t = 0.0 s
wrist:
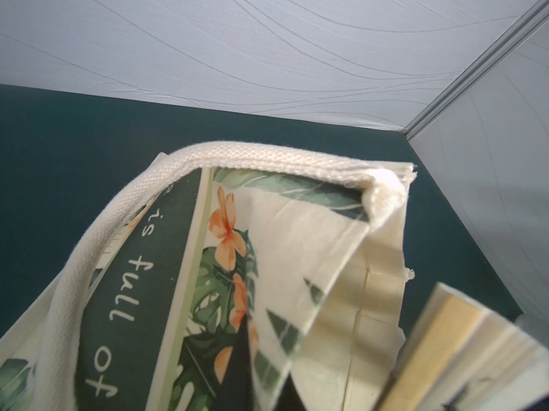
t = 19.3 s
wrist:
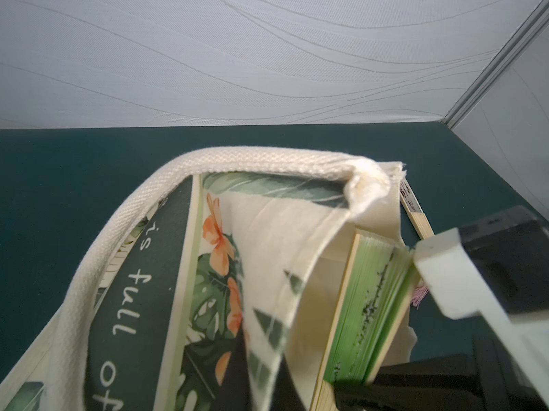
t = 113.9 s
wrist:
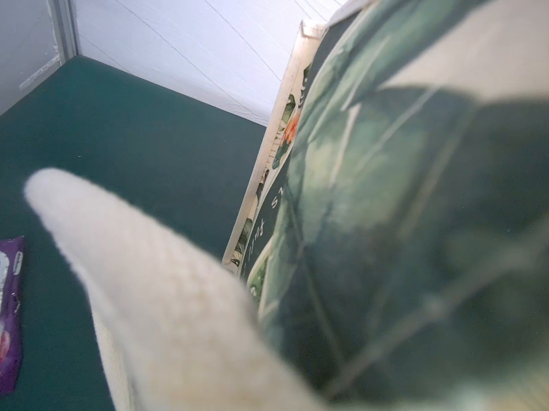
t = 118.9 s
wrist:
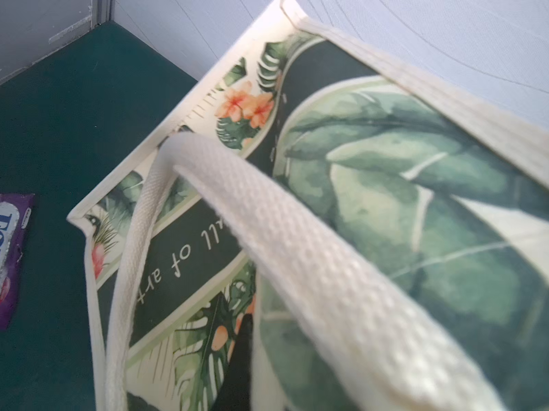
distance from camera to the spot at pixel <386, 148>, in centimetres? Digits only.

6.7

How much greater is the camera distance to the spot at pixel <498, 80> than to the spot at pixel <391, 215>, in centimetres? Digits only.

42.0

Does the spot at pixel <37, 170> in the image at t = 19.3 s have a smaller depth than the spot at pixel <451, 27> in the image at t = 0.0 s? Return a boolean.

True

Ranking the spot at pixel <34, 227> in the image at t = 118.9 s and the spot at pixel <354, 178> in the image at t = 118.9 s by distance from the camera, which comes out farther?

spot at pixel <34, 227> in the image at t = 118.9 s

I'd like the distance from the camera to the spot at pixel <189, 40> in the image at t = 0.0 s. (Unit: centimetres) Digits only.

36.7

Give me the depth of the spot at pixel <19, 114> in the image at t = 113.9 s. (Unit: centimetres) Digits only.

31.9

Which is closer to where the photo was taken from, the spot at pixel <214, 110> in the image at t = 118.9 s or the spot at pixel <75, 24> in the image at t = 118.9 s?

spot at pixel <214, 110> in the image at t = 118.9 s

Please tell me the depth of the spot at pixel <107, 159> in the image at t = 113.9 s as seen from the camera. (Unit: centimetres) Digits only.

34.5

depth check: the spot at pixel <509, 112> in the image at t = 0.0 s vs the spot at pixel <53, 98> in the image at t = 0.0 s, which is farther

spot at pixel <509, 112> in the image at t = 0.0 s

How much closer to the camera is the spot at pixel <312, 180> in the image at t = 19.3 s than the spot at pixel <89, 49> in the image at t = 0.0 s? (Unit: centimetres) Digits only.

24.6

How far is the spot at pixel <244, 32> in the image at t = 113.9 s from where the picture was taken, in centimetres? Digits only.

45.1

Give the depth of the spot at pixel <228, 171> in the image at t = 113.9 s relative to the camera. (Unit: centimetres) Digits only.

44.4

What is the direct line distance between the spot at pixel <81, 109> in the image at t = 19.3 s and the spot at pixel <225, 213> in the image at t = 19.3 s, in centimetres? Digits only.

50.8

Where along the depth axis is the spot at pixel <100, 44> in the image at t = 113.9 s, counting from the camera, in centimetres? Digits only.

45.1

